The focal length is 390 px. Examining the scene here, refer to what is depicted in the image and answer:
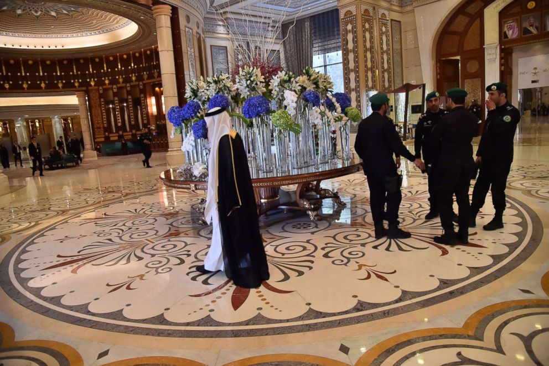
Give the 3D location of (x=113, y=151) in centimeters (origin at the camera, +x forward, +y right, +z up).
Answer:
(1897, -785, 155)

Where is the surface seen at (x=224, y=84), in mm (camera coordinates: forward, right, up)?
(4234, -540, 1077)

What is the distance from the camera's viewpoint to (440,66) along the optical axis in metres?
13.7

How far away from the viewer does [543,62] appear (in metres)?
12.8

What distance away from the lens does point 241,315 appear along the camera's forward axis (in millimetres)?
2480

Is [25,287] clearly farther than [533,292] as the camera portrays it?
Yes

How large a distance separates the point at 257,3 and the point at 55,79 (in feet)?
36.3

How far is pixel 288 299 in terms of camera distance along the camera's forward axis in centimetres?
263

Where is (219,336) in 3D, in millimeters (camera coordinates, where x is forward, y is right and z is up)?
(2262, -321, -894)

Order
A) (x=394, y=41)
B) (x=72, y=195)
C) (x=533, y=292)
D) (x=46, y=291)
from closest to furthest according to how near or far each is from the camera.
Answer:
(x=533, y=292), (x=46, y=291), (x=72, y=195), (x=394, y=41)

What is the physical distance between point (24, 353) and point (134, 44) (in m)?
16.5

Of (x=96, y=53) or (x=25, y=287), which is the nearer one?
(x=25, y=287)

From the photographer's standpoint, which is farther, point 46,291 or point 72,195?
point 72,195

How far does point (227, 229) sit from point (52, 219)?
13.3ft

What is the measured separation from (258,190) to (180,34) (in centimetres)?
782

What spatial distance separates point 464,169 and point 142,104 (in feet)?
58.4

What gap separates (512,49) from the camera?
42.8 ft

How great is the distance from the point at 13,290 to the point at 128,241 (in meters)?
1.21

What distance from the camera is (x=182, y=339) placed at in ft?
7.40

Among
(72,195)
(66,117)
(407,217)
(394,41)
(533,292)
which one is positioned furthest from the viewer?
(66,117)

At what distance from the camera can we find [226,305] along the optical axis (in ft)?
8.66

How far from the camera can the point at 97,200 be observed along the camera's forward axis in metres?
6.89

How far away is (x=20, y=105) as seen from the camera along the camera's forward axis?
65.1ft
